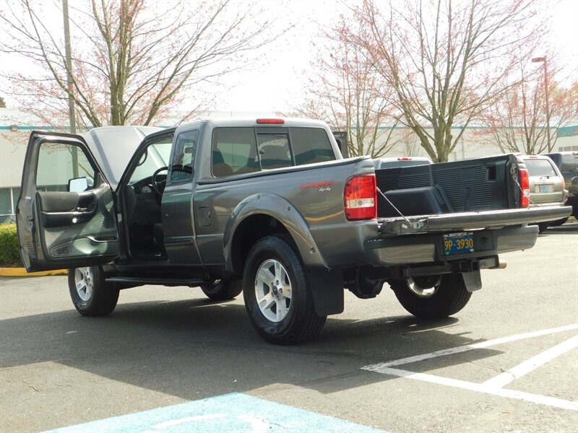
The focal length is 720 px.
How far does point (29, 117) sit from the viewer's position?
2997 centimetres

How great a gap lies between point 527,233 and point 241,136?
2884 millimetres

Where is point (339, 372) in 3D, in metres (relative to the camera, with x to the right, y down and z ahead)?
(0.36, 1.13, 5.20)

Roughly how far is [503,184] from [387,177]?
46.9 inches

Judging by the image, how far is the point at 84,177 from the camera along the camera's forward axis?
7.89m

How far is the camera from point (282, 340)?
6.14 meters

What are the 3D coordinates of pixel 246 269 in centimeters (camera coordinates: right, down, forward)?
(-38, 48, 649)

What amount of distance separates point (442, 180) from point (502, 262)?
930 mm

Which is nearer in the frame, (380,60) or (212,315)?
(212,315)

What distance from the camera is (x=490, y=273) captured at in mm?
10516

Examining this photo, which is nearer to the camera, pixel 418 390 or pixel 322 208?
pixel 418 390

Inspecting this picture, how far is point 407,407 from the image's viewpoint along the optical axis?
4.30 metres

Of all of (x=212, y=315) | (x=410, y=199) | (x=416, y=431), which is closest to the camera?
(x=416, y=431)

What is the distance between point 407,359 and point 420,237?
0.95m

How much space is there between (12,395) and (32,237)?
101 inches

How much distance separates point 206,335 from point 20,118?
26595 mm

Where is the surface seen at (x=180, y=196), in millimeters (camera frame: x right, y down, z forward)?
(-1084, -199, 7262)

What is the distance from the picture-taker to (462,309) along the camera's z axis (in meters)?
7.71

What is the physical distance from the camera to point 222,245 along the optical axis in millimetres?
6738

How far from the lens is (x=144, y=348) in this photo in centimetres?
645

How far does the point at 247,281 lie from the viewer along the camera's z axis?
6.48 metres

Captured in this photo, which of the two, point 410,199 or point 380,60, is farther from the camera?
point 380,60

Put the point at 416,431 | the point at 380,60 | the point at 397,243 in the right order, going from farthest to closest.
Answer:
the point at 380,60 → the point at 397,243 → the point at 416,431
